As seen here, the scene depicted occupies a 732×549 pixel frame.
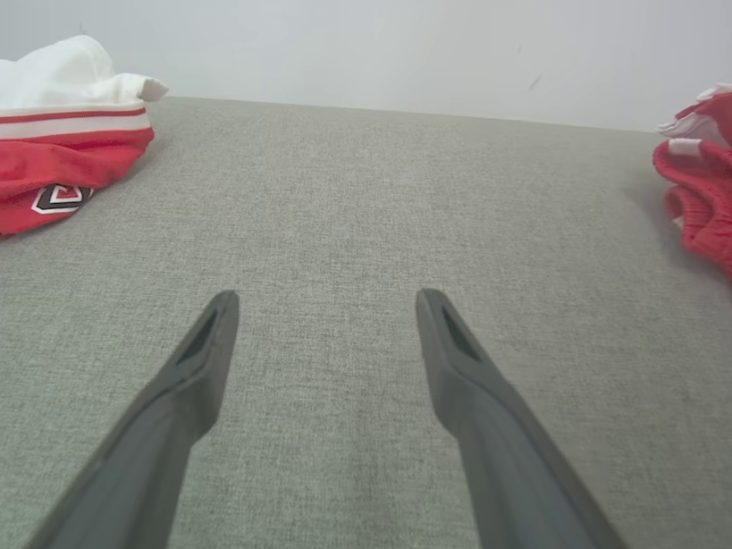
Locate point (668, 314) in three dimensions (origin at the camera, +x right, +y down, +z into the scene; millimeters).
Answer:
(153, 20, 230)

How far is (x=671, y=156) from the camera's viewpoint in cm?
28.8

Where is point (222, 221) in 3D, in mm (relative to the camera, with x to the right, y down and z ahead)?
(-84, -31, 250)

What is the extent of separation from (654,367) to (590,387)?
0.037m

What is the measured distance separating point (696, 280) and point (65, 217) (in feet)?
1.194

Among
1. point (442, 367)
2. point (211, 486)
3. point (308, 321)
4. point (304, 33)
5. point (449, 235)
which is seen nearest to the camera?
point (442, 367)

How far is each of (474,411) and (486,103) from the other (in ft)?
2.059

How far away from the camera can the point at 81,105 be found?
0.809 ft

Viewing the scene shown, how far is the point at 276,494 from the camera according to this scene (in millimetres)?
149

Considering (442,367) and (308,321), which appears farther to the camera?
(308,321)

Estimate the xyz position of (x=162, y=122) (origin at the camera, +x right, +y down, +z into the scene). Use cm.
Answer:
(-17.8, -13.3, 36.8)

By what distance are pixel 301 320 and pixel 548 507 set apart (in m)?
0.150

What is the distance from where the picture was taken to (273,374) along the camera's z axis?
0.594 ft

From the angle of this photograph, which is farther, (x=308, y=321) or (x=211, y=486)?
(x=308, y=321)

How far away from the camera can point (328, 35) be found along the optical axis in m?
0.574

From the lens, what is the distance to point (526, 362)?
199mm

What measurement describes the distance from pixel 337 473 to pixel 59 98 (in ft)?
0.855

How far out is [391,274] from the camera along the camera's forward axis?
22.8cm

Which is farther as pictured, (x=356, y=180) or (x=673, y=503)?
(x=356, y=180)

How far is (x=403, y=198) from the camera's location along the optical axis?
284mm

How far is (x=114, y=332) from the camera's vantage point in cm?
18.7

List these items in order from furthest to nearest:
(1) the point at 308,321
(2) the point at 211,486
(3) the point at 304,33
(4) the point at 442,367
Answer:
(3) the point at 304,33
(1) the point at 308,321
(2) the point at 211,486
(4) the point at 442,367

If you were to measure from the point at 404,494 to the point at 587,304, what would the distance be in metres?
0.138
